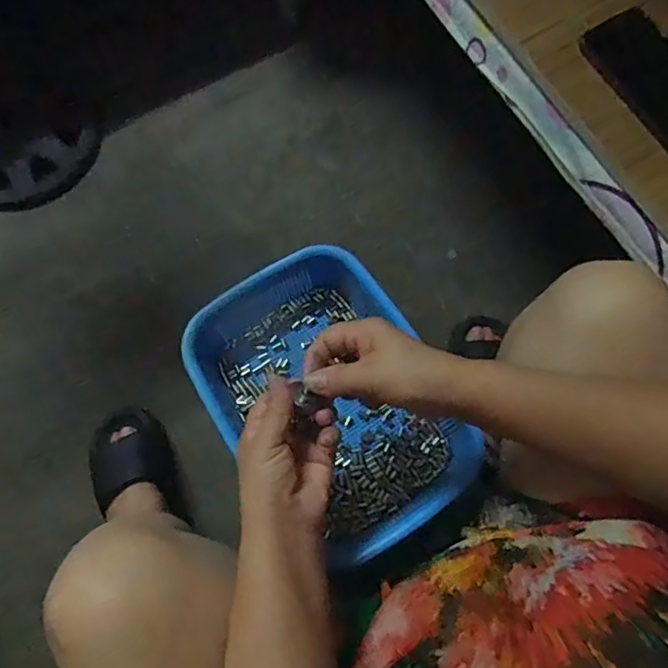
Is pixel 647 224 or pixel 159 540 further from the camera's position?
pixel 647 224

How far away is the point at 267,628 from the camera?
1.168 feet

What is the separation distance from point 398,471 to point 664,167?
1.338 ft

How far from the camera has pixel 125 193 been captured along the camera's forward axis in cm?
96.9

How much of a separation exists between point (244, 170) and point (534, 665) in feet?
2.999

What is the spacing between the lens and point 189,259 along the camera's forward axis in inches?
37.69

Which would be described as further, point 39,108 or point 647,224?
point 39,108

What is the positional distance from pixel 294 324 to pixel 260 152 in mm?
536

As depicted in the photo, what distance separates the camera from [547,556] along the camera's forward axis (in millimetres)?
350

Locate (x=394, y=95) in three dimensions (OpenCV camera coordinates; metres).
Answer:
(0.114, -0.446, 1.002)

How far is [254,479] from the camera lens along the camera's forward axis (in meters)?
0.399

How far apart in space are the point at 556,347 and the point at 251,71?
0.840 meters

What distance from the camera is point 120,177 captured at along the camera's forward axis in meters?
0.972

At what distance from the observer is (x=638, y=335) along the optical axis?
416 millimetres

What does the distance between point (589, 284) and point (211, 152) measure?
2.483ft

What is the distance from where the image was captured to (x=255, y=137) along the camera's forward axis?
1019 millimetres

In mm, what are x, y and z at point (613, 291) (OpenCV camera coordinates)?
(224, -34, 429)

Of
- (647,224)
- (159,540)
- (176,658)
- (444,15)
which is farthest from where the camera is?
(444,15)

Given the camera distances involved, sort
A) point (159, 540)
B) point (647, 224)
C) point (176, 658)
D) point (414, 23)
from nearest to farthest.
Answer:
point (176, 658)
point (159, 540)
point (647, 224)
point (414, 23)

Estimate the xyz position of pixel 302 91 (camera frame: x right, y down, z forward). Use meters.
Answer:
(-0.062, -0.471, 1.041)

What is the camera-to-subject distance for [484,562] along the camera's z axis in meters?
0.406

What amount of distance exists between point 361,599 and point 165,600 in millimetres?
223

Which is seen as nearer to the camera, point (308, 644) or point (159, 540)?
point (308, 644)
